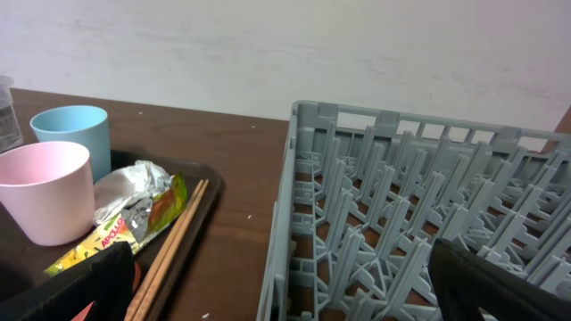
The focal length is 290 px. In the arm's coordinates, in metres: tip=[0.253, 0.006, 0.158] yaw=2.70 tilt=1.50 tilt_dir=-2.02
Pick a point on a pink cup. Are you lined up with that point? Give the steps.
Pink cup: pixel (56, 221)
Spot straight below the gripper: below the image
Offset right in the image ≈ -0.195 m
Offset up in the image ≈ 0.130 m
Image right, in the arm's axes = (cos(yaw), sin(yaw)) = (cos(2.70), sin(2.70)) = (-0.904, 0.427)
Image up, in the arm's axes = (-sin(yaw), cos(yaw)) = (-0.427, -0.904)
Move = offset right × image right + offset up × image up = -0.195 × (-0.904, 0.427) + 0.130 × (-0.427, -0.904) = (0.121, -0.201) m
Goal = tip + move = (0.253, 0.006) + (0.121, -0.201) = (0.374, -0.195) m
Length of the move = √(0.121² + (-0.201)²) = 0.235 m
Lined up (within 0.02 m)? 0.235 ≥ 0.02, so no
